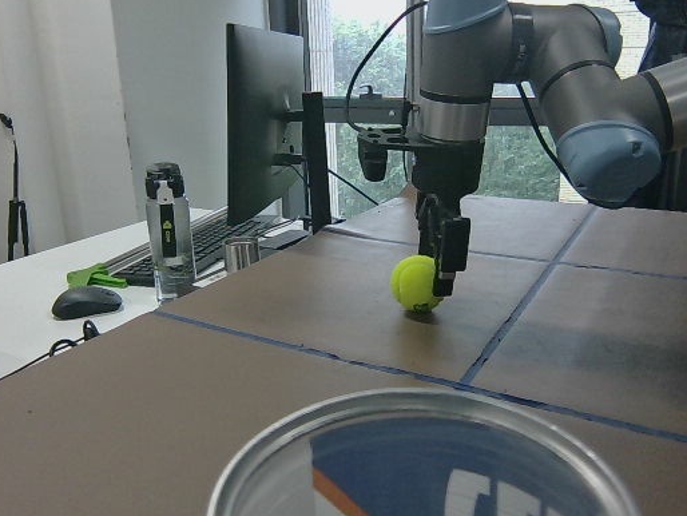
For this photo, is the surface at 603,290 or the surface at 602,499 closer to the camera? -> the surface at 602,499
For this photo, is the surface at 120,314 or the surface at 499,333 closer to the camera? -> the surface at 499,333
For this photo, is the surface at 179,495 or the surface at 451,357 closer to the camera? -> the surface at 179,495
How far into the scene is the surface at 481,499, counting from the camera? -> 425 millimeters, roughly.
If you stretched a string from the surface at 602,499 straight to the surface at 451,357, how long would it be? -> Around 228 millimeters.
How far do you reckon the surface at 481,499 is from the surface at 499,333? -> About 276 millimeters, straight-line.
what's the real distance the surface at 603,290 to the surface at 120,314 -> They're about 746 millimeters apart.
